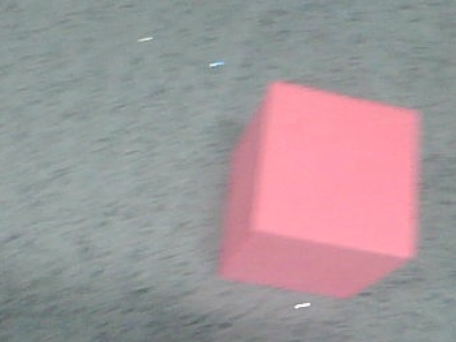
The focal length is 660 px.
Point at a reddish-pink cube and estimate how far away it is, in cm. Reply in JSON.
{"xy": [324, 173], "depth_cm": 23.9}
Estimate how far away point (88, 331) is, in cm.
26.3
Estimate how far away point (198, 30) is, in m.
0.321
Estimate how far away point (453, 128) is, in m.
0.336
